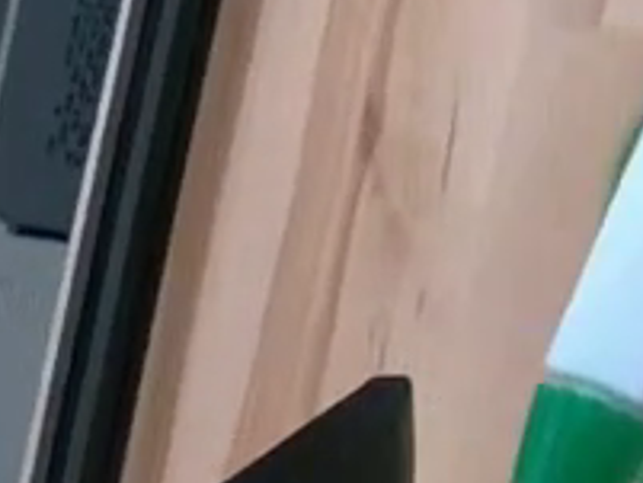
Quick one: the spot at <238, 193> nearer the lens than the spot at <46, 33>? Yes.
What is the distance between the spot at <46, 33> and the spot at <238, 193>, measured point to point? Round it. About 12 inches apart.
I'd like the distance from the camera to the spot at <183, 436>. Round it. 13 inches or so.
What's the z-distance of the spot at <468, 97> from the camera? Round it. Approximately 12 inches.
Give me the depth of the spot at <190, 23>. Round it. Around 14 inches.
